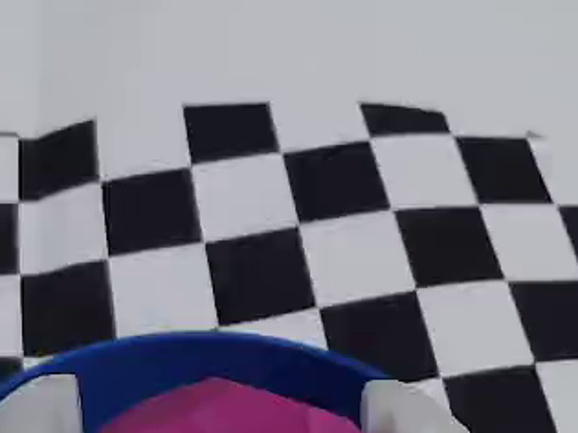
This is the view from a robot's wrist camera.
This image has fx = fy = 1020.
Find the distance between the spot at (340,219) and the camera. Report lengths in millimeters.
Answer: 214
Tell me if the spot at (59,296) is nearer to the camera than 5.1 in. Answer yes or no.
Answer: No
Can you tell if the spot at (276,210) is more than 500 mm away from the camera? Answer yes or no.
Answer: No
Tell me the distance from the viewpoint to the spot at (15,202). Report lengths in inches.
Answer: 8.5
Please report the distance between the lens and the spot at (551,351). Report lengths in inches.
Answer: 7.7
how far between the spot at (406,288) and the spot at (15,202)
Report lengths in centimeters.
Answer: 8.7
